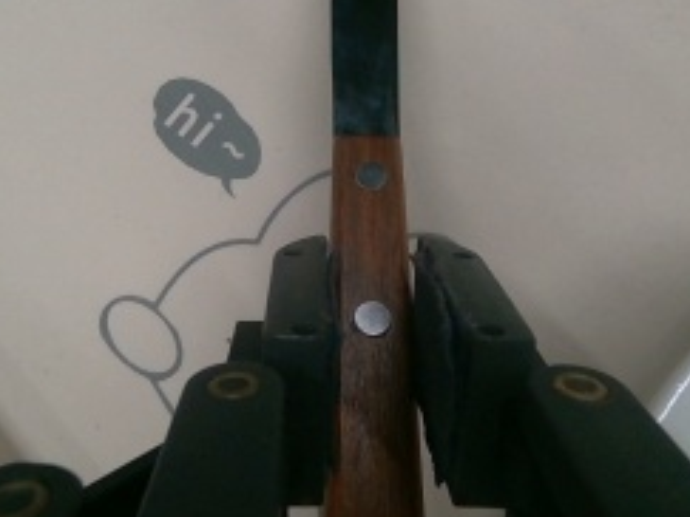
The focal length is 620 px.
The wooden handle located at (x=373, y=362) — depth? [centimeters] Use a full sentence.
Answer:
The camera is separated from the wooden handle located at (x=373, y=362) by 9.3 centimeters.
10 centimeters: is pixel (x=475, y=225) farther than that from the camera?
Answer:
Yes.
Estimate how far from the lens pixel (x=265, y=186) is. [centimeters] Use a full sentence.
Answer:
The camera is separated from pixel (x=265, y=186) by 14.3 centimeters.
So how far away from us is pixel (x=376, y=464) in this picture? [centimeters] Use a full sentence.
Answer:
Pixel (x=376, y=464) has a depth from the camera of 8.8 centimeters.
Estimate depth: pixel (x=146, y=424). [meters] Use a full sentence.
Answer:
Relative to the camera, pixel (x=146, y=424) sits at a depth of 0.132 meters.
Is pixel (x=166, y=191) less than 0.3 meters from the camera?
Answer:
Yes.
